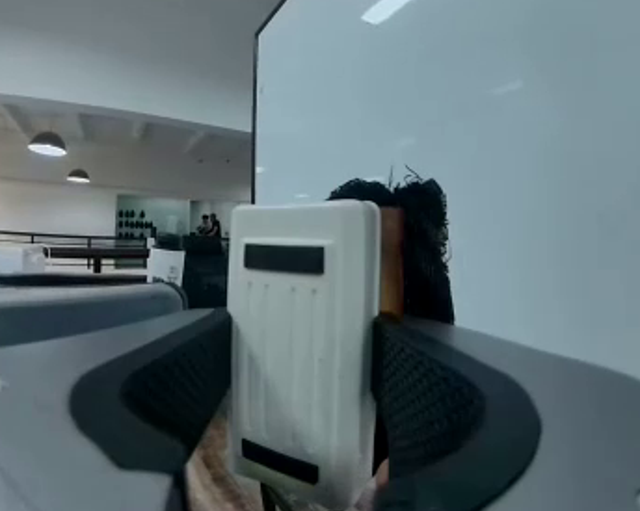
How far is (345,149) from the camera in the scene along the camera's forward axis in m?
0.427

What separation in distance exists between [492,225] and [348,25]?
400mm

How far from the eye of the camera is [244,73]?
3054 mm

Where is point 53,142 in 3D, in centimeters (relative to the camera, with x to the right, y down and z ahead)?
(-337.7, -120.3, 246.8)

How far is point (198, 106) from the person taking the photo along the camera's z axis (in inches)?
111.57

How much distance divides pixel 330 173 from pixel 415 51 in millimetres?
238

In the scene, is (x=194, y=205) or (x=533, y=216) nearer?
(x=533, y=216)

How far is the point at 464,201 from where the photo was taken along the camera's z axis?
29.0cm

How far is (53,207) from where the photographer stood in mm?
5238

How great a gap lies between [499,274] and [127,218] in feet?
27.966

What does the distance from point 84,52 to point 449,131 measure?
141.10 inches

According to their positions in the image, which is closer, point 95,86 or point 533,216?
point 533,216

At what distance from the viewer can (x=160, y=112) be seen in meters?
2.586

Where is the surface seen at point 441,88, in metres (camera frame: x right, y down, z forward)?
(0.151, -0.191, 0.281)

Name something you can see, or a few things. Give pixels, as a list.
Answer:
- white eraser [306, 339]

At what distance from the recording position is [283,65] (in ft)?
1.806

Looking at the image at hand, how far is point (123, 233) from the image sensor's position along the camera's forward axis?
679.3 cm

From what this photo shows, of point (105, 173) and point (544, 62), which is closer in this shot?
point (544, 62)
